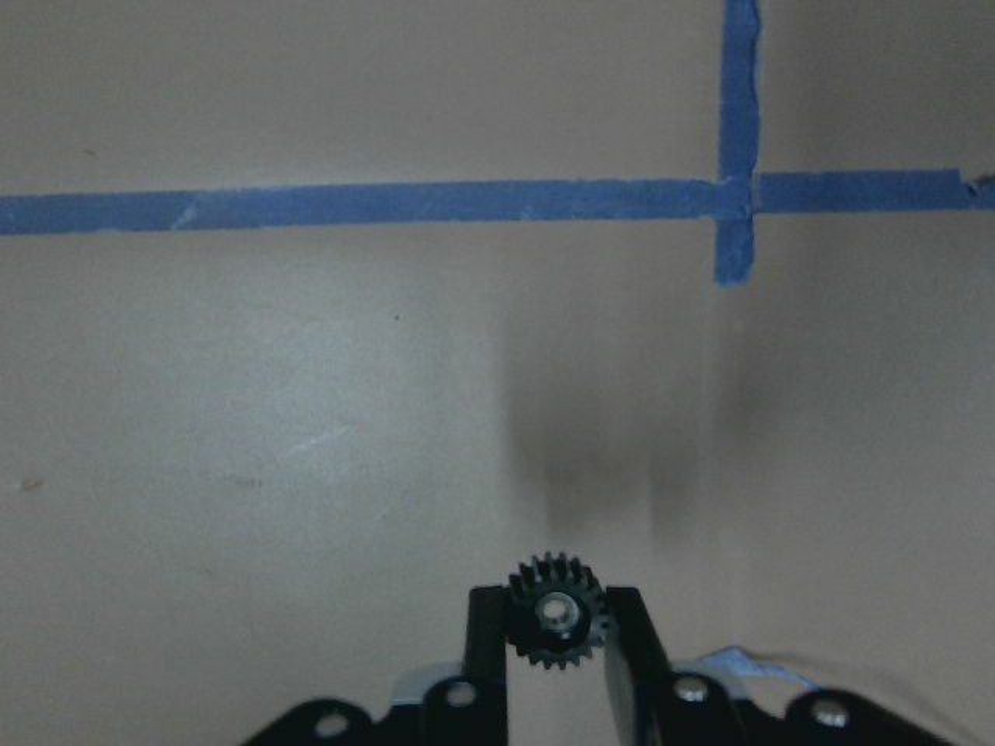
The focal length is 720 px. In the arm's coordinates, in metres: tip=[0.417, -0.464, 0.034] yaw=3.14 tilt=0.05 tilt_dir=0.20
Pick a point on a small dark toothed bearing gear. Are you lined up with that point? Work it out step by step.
Small dark toothed bearing gear: pixel (557, 617)
Going straight down, the gripper lands at: (555, 638)
Gap right in the picture ~ 0.000 m
Gap up in the picture ~ 0.010 m
Picture right, in the arm's axes = (cos(yaw), sin(yaw)) = (cos(3.14), sin(3.14)) = (-1.000, 0.002)
Picture up, in the arm's axes = (-sin(yaw), cos(yaw)) = (-0.002, -1.000)
Move = gap right * picture right + gap up * picture up = 0.000 * (-1.000, 0.002) + 0.010 * (-0.002, -1.000) = (0.000, -0.010) m
New position = tip + move = (0.417, -0.464) + (0.000, -0.010) = (0.417, -0.474) m
Distance to move = sqrt(0.000**2 + (-0.010)**2) = 0.010 m
Lined up (within 0.02 m)? 0.010 < 0.02, so yes
